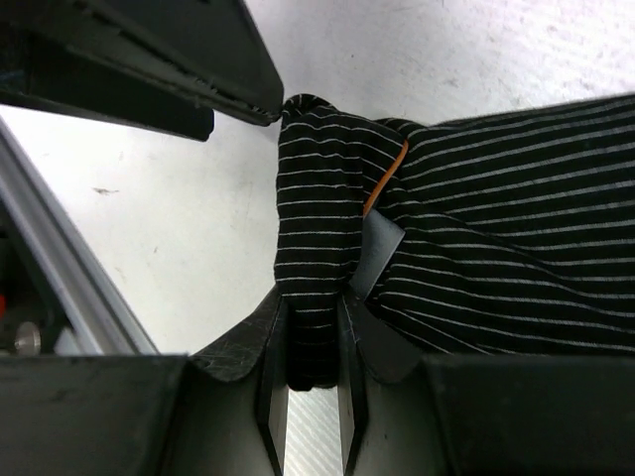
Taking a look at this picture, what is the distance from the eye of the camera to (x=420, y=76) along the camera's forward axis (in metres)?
0.150

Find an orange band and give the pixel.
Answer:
(386, 178)

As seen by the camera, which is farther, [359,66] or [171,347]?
[171,347]

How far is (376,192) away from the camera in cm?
14.0

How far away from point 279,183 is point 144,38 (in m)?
0.059

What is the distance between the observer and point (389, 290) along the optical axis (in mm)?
142

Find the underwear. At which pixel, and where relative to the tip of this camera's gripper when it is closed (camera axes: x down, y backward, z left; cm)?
[496, 238], offset (-1.8, 2.2, -6.2)

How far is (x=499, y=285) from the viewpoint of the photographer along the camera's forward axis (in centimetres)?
12.3

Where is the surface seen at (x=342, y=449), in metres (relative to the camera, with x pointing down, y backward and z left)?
(0.038, -0.069, -0.005)

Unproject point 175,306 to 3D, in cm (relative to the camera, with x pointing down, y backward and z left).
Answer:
(3.8, -21.2, 7.6)

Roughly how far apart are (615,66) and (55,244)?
33.4 centimetres

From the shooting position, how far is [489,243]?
0.126 metres

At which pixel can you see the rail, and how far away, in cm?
[69, 272], 27.1 cm

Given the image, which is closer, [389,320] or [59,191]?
[389,320]

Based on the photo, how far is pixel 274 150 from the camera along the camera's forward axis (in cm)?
18.5

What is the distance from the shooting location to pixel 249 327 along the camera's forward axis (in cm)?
9.5

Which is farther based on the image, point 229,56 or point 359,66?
point 359,66

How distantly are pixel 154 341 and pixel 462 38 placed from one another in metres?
0.210

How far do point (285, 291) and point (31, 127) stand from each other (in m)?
0.321

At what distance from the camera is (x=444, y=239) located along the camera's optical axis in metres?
0.133
